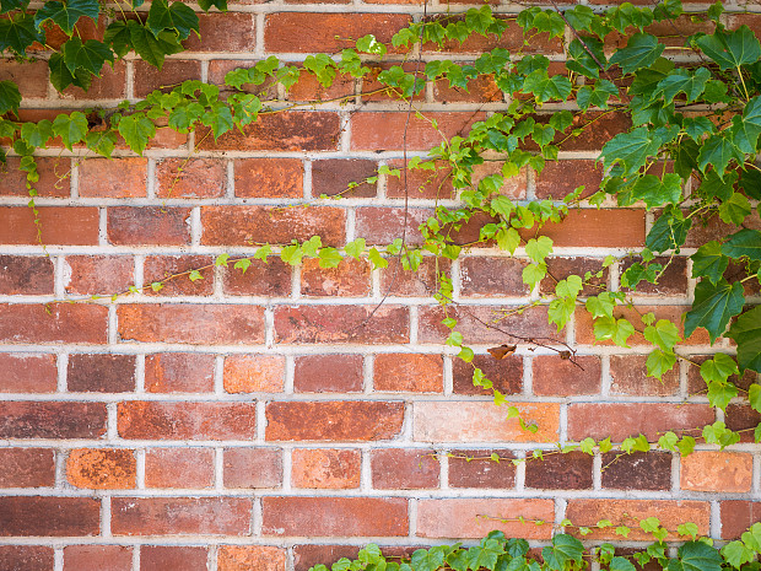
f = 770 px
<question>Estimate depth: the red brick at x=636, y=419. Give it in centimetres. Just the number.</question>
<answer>113.2</answer>
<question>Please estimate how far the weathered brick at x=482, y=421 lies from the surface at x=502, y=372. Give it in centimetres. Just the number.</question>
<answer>7.8</answer>
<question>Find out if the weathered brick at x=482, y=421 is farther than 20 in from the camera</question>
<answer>yes</answer>
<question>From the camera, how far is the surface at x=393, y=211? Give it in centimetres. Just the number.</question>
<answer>112.1</answer>
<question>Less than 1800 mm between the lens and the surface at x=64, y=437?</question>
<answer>yes</answer>
